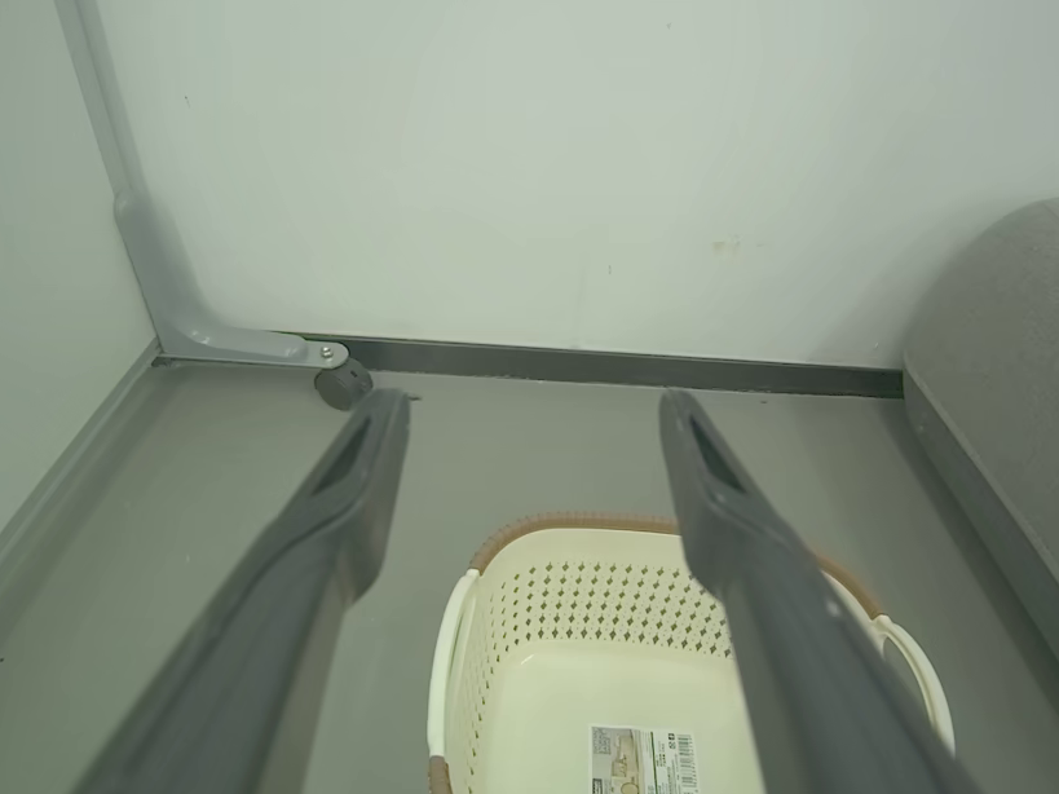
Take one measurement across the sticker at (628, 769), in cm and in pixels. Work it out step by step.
True size ~ 8.4 cm
Opposite edges: (590, 767), (697, 773)
Apparent size = sqrt((697 - 590)**2 + (773 - 767)**2) = 107 px
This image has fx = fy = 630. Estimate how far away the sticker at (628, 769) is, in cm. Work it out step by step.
Depth = focal length * true size / apparent size = 630 * 8.4 / 107 = 49.5 cm
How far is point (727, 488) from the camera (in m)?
0.093
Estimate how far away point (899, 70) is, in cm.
57.7
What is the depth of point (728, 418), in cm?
78.6
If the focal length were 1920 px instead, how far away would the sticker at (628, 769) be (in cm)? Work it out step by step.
Depth = focal length * true size / apparent size = 1920 * 8.4 / 107 = 150.7 cm
